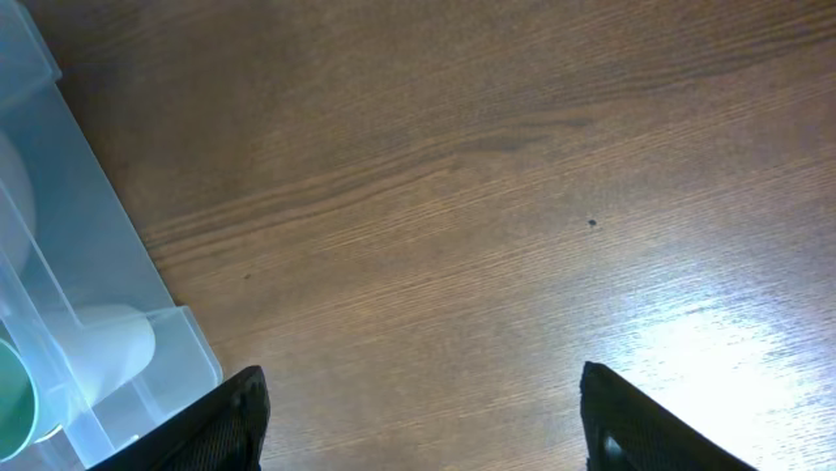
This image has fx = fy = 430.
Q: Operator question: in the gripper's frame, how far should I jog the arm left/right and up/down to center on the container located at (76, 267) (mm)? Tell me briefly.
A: You'd move 276 millimetres left and 95 millimetres down.
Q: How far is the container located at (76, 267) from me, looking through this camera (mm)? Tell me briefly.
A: 341 millimetres from the camera.
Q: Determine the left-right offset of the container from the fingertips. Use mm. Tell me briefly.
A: My estimate is 276 millimetres left.
